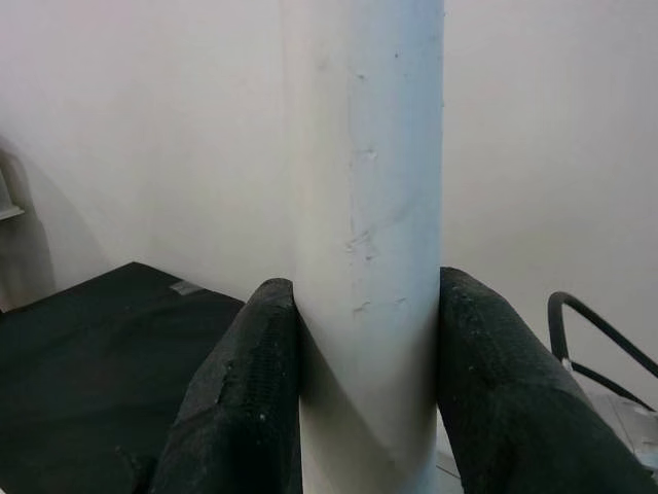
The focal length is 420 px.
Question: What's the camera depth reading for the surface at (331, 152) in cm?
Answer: 7.0

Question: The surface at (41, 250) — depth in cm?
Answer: 94.5

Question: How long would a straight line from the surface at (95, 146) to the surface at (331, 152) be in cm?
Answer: 85.4

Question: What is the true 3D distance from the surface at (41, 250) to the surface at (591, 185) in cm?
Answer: 106.4

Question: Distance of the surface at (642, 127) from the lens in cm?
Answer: 38.5

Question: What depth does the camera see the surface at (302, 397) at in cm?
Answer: 8.5

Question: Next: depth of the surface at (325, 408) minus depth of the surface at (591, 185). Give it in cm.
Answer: -34.1

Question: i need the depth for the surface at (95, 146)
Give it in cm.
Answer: 77.8

